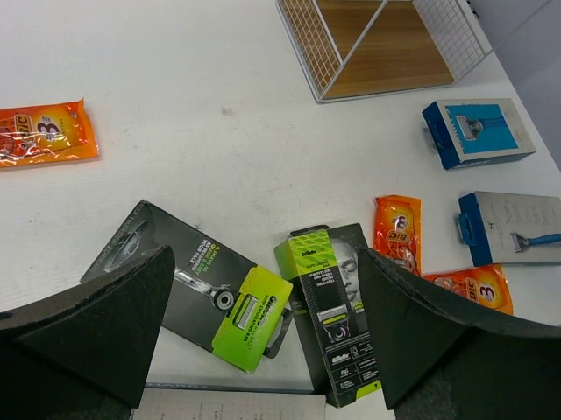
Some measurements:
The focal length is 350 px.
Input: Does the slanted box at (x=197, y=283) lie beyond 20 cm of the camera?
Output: yep
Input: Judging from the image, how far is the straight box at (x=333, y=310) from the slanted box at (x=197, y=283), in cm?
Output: approximately 14.6 cm
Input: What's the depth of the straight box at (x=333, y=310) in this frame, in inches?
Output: approximately 14.5 in
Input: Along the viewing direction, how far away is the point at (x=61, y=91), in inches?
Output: approximately 16.1 in
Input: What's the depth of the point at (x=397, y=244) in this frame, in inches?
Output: approximately 18.6 in
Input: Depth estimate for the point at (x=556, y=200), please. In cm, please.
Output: approximately 57.6 cm
